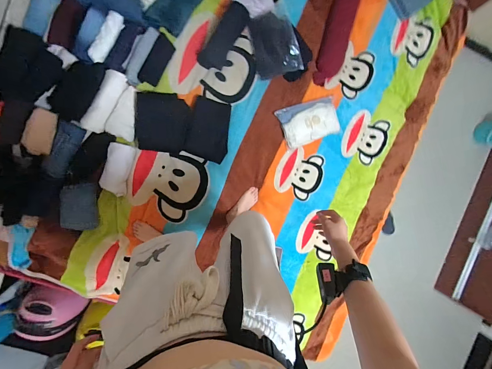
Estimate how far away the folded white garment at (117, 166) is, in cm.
120.8
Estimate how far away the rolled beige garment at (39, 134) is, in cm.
106.2
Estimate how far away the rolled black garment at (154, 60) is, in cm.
114.7
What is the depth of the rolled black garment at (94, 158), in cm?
113.6
